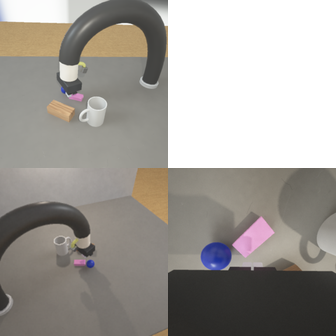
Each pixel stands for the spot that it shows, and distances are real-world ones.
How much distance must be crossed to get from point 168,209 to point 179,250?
65 millimetres

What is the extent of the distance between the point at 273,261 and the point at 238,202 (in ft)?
0.368

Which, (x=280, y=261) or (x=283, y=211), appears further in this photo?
(x=280, y=261)

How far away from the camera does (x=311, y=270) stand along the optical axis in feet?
0.505

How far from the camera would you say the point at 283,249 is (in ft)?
0.457

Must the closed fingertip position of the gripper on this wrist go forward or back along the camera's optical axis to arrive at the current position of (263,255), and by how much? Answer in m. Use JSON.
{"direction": "forward", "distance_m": 0.029}

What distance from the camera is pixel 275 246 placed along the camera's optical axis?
0.451 ft

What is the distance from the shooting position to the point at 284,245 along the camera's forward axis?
5.38 inches

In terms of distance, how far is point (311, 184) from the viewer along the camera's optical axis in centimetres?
10.6

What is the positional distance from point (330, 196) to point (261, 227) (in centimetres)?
10.5

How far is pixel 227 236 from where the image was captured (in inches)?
5.19

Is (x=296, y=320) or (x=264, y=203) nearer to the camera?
(x=296, y=320)

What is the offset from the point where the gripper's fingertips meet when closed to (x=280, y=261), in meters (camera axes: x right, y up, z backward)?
(0.053, 0.003, -0.033)

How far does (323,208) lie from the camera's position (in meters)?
0.116

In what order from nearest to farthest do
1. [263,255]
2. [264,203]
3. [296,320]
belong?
[296,320] → [264,203] → [263,255]

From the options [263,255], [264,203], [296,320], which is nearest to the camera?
[296,320]

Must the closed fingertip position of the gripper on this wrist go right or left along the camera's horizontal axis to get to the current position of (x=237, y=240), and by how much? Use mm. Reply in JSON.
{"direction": "left", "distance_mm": 23}

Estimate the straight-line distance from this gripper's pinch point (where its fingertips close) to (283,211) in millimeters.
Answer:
93

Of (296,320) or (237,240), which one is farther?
(237,240)

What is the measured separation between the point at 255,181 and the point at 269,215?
0.153 ft

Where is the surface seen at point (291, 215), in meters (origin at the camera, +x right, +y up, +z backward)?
(0.060, 0.055, -0.120)

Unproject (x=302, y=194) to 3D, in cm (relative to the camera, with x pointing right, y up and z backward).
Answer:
(7.0, 7.9, -11.0)

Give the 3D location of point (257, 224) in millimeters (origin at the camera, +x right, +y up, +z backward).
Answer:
(8, 38, -109)

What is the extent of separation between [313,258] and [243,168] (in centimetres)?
17.6

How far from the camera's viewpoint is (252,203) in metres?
0.115

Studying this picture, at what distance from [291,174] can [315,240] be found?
10.3 centimetres

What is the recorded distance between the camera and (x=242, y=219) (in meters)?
0.122
